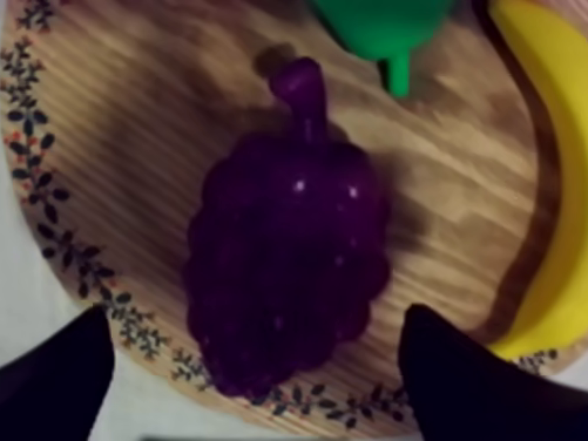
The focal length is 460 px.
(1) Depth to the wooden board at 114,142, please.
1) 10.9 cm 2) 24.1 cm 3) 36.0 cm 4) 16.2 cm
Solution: 4
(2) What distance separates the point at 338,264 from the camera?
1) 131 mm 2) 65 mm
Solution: 1
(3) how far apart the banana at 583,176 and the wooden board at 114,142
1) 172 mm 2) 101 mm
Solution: 1
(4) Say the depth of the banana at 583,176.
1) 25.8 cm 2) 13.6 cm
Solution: 2
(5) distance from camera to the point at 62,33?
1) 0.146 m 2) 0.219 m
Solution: 1
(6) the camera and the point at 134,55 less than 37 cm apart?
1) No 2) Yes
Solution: 2
